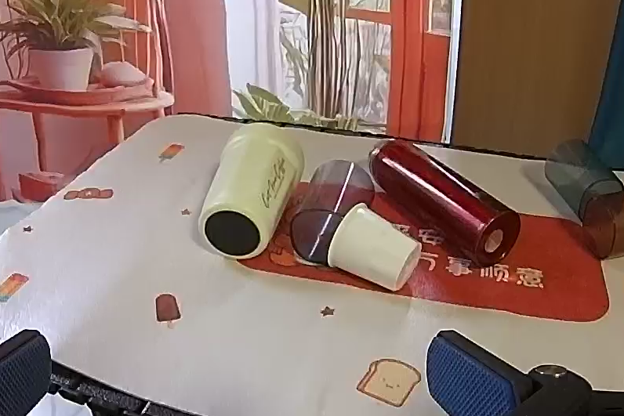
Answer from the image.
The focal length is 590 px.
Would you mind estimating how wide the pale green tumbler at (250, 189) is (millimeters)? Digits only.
73
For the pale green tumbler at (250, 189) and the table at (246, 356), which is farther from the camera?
pale green tumbler
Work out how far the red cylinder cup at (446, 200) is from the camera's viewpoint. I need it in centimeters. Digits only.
53.8
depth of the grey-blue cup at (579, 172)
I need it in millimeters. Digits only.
562
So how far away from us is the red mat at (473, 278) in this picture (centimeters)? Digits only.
50.4
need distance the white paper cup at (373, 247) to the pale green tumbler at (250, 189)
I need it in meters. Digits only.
0.124
